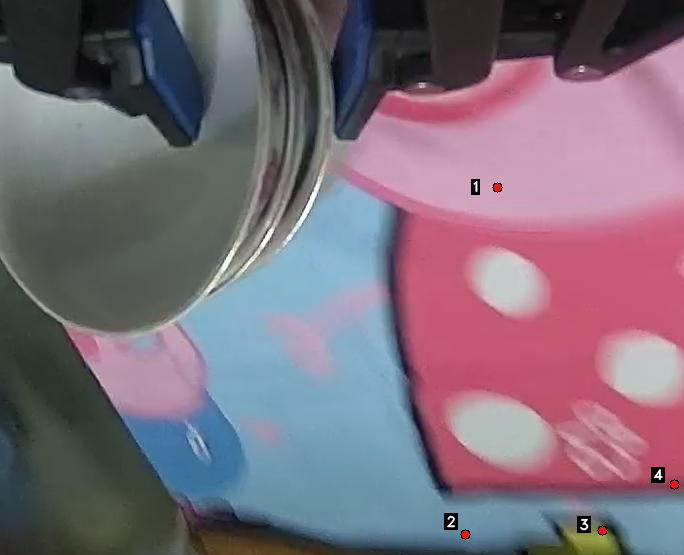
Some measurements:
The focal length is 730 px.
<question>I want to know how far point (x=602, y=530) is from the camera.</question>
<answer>27.7 cm</answer>
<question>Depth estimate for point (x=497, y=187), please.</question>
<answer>21.6 cm</answer>
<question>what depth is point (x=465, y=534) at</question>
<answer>31.8 cm</answer>
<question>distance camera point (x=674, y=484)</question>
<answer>24.4 cm</answer>
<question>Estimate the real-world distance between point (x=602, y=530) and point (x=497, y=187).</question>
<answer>15.8 cm</answer>
